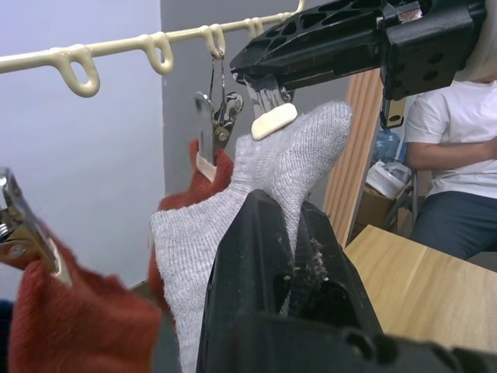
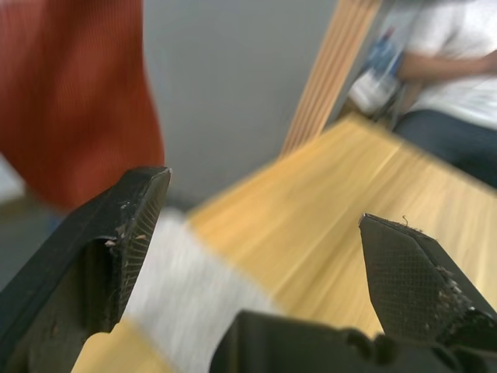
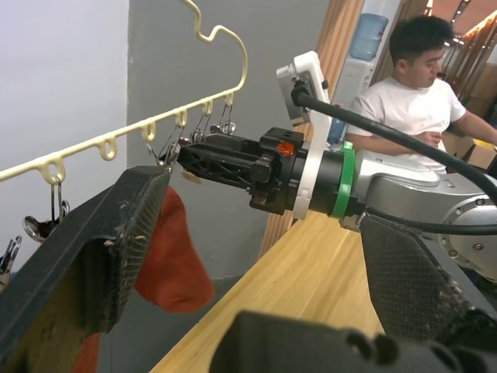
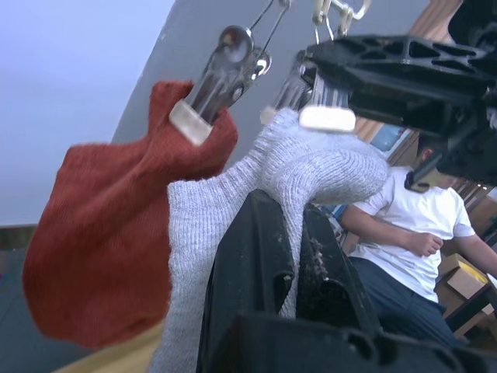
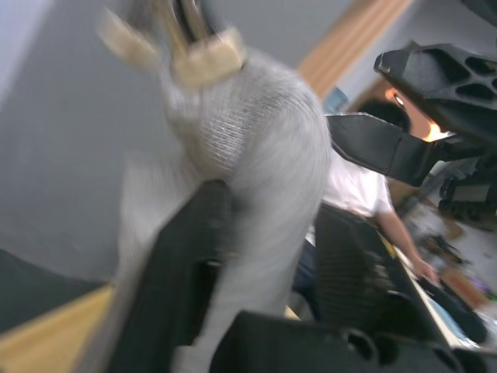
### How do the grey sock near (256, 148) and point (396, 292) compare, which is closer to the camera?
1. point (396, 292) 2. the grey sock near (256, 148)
1. point (396, 292)

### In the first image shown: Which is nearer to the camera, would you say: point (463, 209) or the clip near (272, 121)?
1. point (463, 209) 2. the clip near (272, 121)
2. the clip near (272, 121)

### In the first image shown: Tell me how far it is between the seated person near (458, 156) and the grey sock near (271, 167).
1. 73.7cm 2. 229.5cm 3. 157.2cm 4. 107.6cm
4. 107.6cm

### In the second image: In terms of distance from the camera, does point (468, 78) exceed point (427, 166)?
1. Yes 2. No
1. Yes

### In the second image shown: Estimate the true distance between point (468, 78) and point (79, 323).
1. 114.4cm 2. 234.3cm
1. 114.4cm

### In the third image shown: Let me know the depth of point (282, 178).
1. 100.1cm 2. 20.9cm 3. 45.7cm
2. 20.9cm

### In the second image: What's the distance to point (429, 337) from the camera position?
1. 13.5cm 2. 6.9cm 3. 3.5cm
2. 6.9cm

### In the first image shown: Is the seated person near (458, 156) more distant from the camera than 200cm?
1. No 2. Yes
1. No

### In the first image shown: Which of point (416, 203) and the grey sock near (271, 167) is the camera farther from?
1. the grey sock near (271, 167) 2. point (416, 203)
2. point (416, 203)

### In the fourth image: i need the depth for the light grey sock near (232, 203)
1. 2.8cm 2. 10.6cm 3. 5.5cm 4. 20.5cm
2. 10.6cm

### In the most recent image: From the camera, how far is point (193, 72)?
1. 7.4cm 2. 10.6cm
2. 10.6cm

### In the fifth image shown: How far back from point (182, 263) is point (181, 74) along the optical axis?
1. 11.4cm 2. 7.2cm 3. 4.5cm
3. 4.5cm

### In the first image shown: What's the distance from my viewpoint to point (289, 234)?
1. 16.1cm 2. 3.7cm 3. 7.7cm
3. 7.7cm

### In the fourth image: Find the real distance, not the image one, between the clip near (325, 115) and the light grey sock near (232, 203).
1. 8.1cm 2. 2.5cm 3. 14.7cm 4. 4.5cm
4. 4.5cm

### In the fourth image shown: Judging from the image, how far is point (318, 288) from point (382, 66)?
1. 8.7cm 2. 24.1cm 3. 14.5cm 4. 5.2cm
1. 8.7cm

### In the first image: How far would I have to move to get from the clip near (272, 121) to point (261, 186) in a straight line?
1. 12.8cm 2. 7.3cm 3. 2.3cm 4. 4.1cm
4. 4.1cm

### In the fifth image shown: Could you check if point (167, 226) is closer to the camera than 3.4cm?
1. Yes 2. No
2. No

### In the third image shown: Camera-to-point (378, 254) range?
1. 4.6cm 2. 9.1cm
2. 9.1cm

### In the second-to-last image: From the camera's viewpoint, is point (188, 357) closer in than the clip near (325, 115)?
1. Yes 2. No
1. Yes

